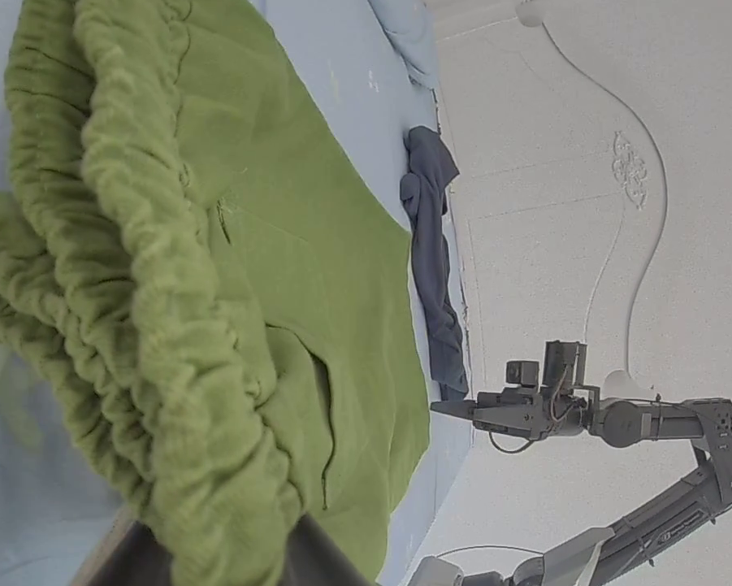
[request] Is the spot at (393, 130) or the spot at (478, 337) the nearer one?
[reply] The spot at (393, 130)
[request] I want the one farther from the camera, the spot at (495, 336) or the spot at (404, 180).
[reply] The spot at (495, 336)
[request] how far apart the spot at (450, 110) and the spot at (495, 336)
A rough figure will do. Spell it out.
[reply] Seventy-three centimetres
